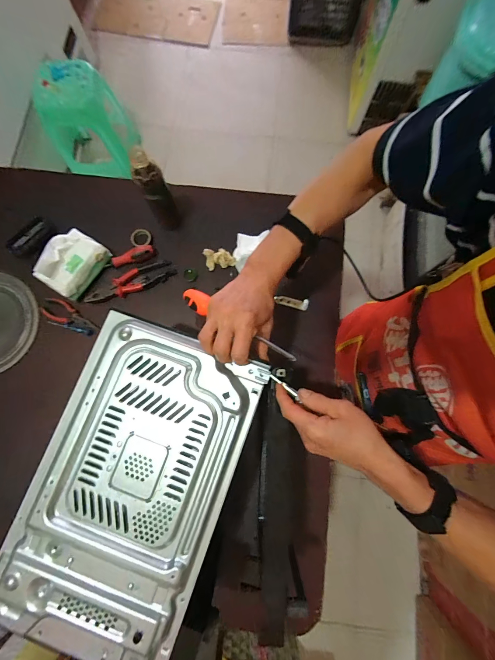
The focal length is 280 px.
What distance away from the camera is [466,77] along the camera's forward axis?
983 mm

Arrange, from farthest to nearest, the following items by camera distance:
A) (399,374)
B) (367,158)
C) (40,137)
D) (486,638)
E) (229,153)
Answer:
(229,153) > (40,137) > (486,638) > (399,374) > (367,158)

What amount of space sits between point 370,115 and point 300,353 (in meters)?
1.479

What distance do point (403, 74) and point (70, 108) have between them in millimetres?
1479

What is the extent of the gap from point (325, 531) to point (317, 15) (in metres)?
2.479

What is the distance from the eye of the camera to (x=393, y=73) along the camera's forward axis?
129.2cm

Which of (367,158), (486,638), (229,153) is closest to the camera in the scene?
(367,158)

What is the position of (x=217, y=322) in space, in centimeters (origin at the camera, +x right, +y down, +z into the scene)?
(-4.0, -0.9, 37.8)

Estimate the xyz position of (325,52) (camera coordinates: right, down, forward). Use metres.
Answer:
(0.489, -1.712, 1.760)

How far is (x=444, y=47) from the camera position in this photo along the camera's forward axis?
1.220 metres

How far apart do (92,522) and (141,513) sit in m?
0.067

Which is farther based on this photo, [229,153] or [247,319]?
[229,153]

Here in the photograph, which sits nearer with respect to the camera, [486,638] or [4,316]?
[4,316]

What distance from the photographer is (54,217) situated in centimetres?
78.9

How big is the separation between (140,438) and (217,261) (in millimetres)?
433

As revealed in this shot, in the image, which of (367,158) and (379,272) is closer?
(367,158)

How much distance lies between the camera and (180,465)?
0.381 metres

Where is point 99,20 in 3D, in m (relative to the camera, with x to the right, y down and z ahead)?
(-0.843, -1.760, 1.642)

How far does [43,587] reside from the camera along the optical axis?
0.362 meters

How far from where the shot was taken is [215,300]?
392mm

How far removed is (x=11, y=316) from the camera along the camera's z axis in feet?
2.248

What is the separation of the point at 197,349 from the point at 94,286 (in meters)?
0.407

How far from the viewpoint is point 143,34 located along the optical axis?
67.60 inches
